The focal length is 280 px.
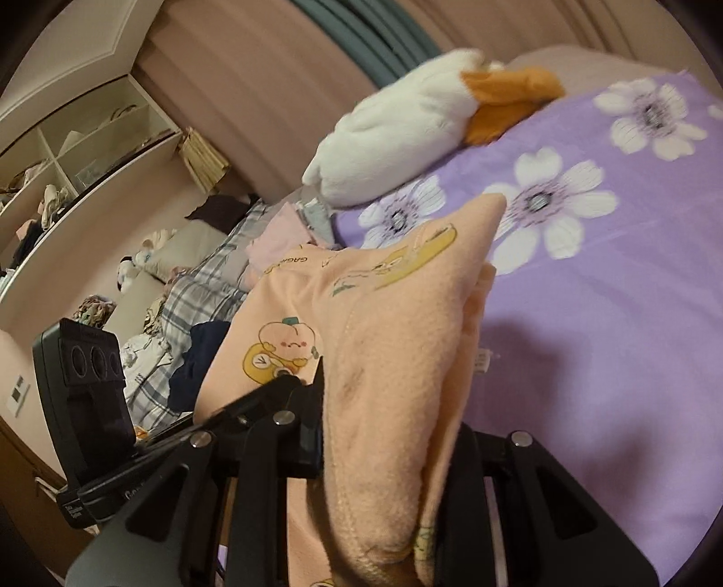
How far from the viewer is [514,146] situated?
370mm

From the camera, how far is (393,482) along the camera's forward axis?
54mm

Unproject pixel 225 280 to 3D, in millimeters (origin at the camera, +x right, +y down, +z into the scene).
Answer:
(-551, -59, 1026)

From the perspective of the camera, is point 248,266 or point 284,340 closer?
point 284,340

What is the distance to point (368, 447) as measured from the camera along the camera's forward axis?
6.0 centimetres

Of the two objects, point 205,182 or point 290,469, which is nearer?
point 290,469

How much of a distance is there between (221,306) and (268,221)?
43.0 cm

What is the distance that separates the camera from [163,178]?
1.34 m

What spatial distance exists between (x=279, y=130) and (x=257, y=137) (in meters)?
0.16

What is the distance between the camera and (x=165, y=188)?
134.2 centimetres

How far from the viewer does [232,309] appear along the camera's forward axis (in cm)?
95.6

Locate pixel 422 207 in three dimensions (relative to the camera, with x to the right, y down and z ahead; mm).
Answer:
(117, -171, 510)

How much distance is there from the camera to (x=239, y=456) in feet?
0.21

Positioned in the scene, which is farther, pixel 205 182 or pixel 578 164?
pixel 205 182

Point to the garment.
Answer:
(388,361)

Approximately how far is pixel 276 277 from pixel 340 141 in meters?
0.45

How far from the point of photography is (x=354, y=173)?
538mm

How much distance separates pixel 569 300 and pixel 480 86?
1.218 feet
